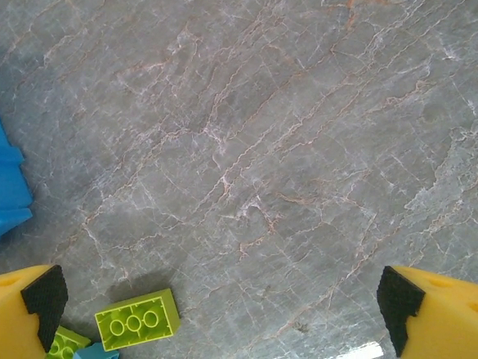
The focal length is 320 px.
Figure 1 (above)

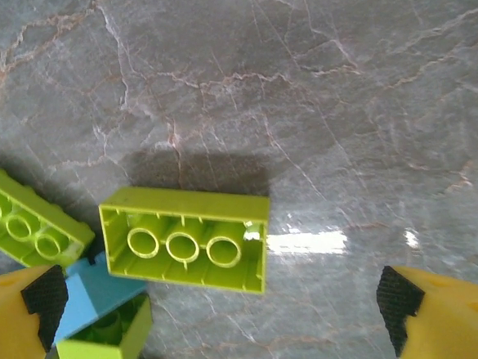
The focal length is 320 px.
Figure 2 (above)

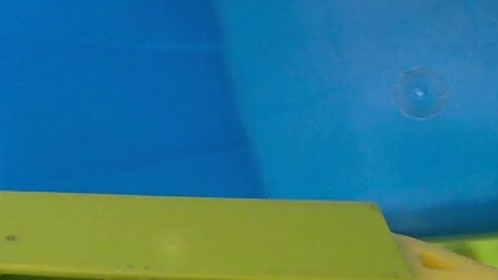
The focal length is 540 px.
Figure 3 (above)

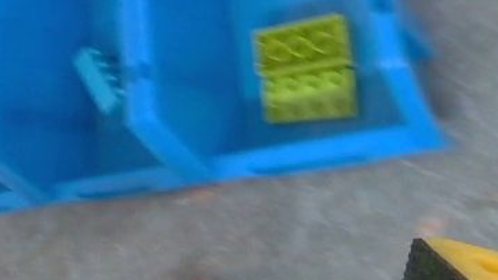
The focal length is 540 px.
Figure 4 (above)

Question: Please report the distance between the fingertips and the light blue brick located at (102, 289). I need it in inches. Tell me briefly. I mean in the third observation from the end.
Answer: Around 2.5 inches, I'd say.

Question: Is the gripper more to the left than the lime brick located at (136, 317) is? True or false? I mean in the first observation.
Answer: false

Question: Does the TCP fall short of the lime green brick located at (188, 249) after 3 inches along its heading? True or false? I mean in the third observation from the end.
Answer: false

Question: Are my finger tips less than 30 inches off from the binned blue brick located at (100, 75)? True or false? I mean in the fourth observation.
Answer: true

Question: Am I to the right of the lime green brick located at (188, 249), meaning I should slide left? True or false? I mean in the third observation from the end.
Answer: true

